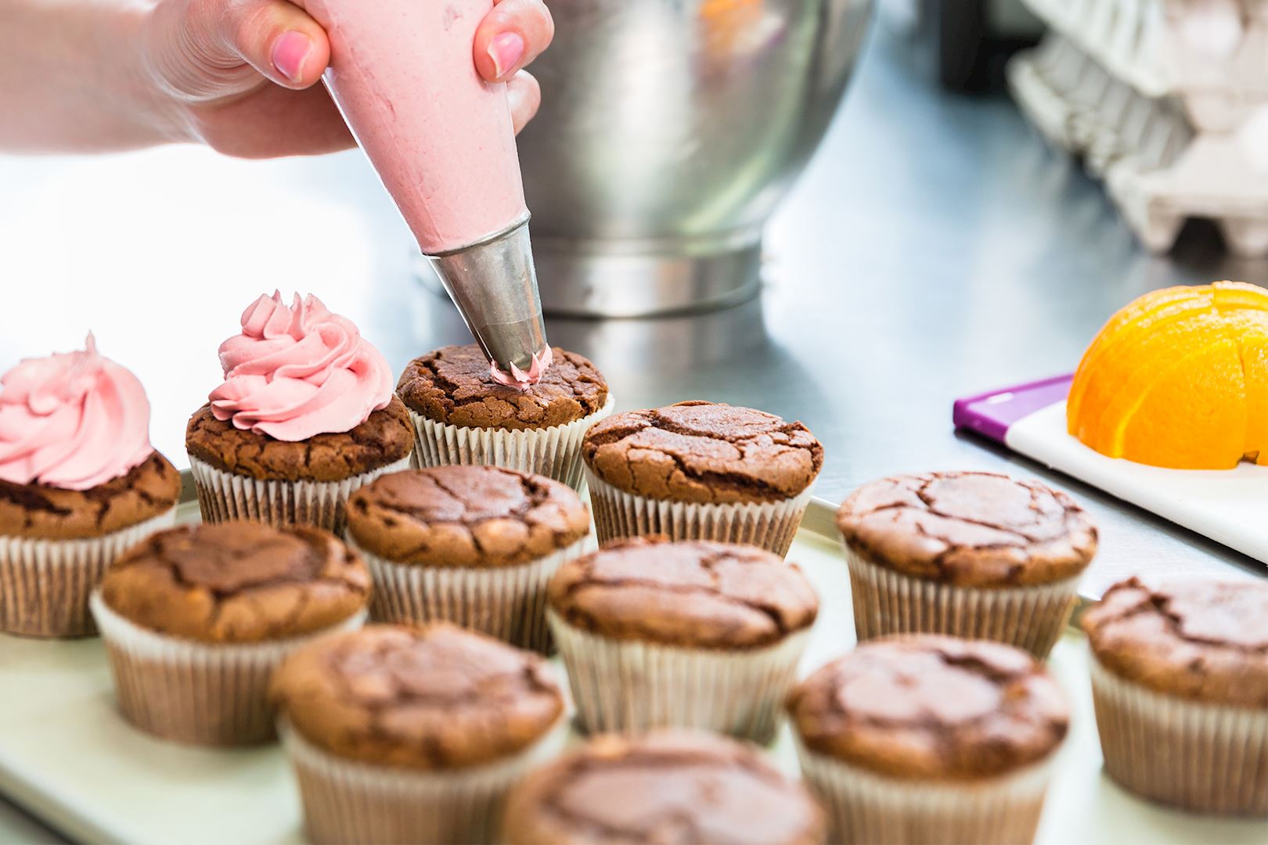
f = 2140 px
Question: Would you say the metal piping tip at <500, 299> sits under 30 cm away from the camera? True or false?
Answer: false

